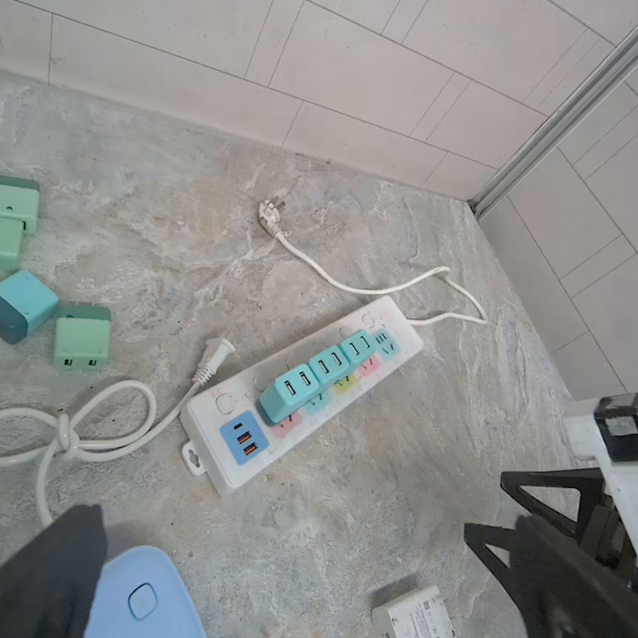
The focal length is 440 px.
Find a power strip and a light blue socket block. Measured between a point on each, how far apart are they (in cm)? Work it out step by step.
Power strip: at (221, 415), depth: about 37.0 cm
Light blue socket block: at (296, 385), depth: about 36.9 cm
Difference across the image: about 6.7 cm
Depth difference = 37.0 - 36.9 = 0.1 cm
Distance = sqrt(difference across the image^2 + depth difference^2) = sqrt(6.7^2 + 0.1^2) = 6.7 cm
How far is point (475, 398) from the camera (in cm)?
56.9
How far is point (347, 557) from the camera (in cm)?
38.1
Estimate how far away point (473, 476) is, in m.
0.50
